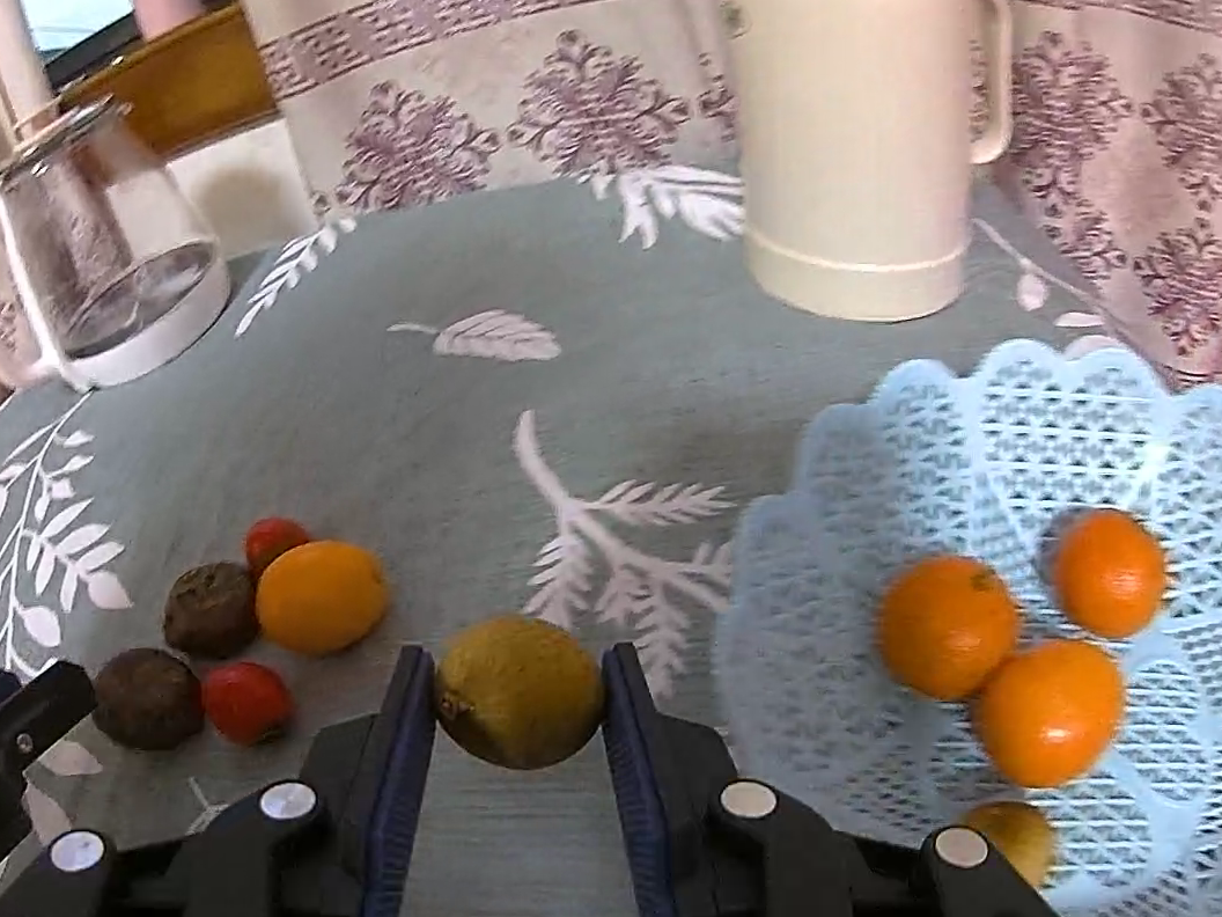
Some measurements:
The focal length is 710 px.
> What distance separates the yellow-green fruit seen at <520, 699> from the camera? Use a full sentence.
The yellow-green fruit seen at <520, 699> is at a depth of 4.3 in.
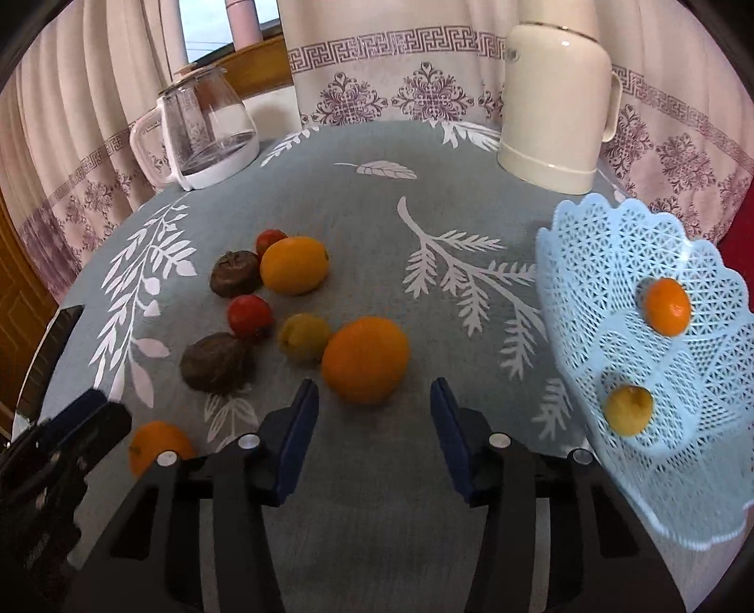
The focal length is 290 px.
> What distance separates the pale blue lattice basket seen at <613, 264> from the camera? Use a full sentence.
The pale blue lattice basket seen at <613, 264> is at a depth of 5.8 in.
